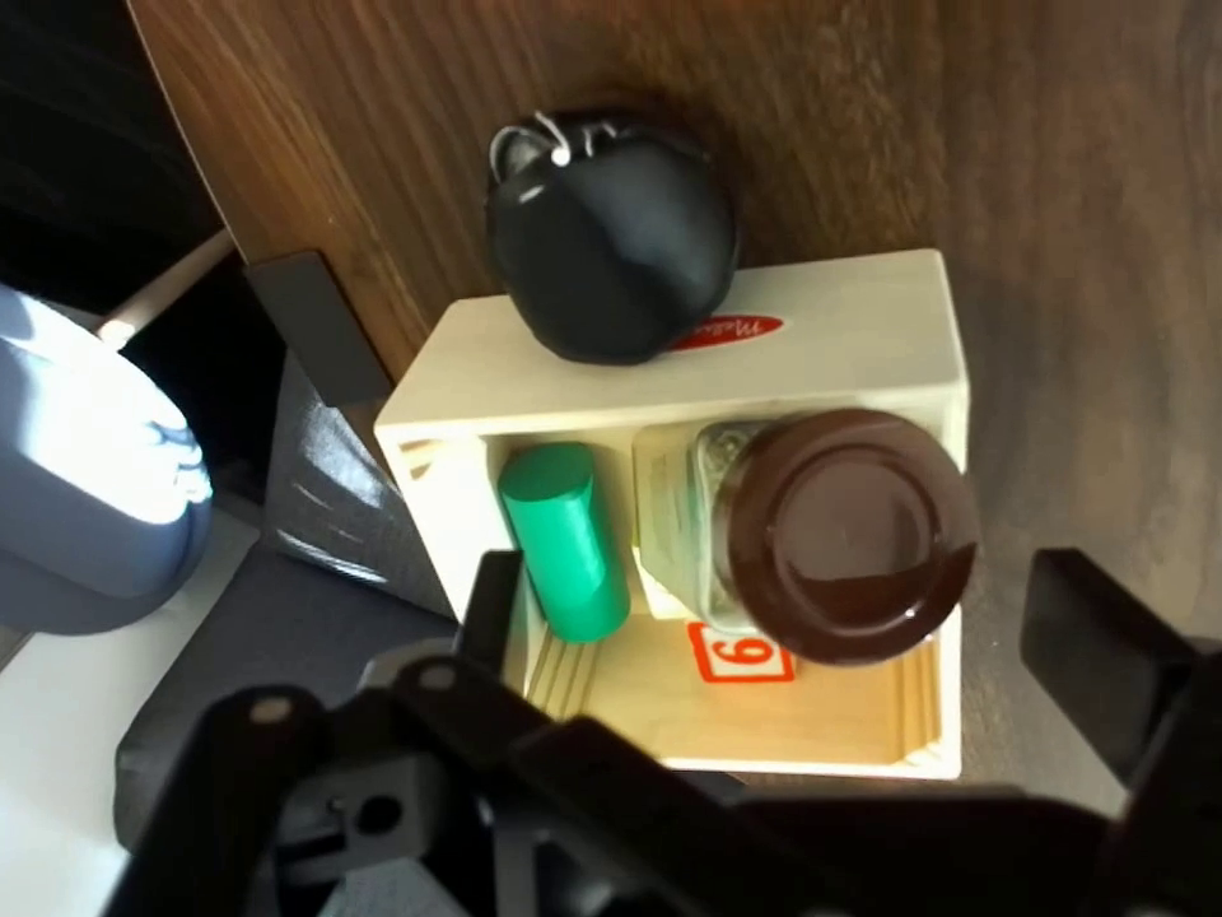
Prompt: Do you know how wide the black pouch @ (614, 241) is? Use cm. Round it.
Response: About 5 cm

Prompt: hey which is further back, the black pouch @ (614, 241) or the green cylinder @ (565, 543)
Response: The green cylinder

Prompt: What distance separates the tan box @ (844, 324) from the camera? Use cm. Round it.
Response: About 21 cm

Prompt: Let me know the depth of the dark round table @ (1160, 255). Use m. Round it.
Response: About 0.22 m

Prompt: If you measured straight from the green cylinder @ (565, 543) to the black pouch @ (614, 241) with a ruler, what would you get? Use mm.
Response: About 111 mm

